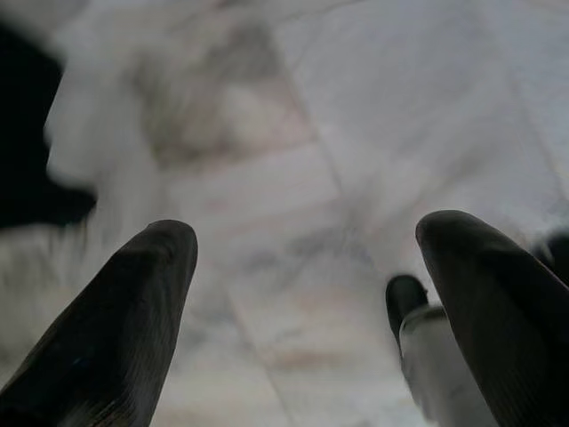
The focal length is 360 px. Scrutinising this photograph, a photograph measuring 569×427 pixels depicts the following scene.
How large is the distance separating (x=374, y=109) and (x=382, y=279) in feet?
0.942

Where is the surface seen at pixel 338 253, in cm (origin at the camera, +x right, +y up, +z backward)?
(8.2, -7.5, -63.0)

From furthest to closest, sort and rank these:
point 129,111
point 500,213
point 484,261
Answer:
point 129,111 > point 500,213 > point 484,261

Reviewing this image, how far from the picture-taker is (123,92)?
79.3cm

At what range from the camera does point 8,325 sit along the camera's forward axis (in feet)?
2.703

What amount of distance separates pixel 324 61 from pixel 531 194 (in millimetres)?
400

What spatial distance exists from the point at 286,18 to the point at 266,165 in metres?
0.257

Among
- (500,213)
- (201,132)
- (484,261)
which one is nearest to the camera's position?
(484,261)

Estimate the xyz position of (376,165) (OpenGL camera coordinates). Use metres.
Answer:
(0.144, 0.075, -0.613)

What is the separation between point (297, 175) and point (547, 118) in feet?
1.332

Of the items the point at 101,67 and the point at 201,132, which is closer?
the point at 201,132

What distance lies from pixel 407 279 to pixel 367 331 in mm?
115

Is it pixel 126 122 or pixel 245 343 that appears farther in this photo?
pixel 126 122

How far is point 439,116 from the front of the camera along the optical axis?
595 mm

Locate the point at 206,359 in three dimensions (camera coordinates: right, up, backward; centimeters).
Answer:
(-15.9, -28.2, -68.1)

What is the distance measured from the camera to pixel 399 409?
0.627m

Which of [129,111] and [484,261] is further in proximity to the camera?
[129,111]

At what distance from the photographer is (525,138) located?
1.903 ft

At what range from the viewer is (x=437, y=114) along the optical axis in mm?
595

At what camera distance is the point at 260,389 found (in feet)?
2.191

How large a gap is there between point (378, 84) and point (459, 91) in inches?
5.09

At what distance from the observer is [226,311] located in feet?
2.199

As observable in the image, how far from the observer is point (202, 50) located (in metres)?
0.688
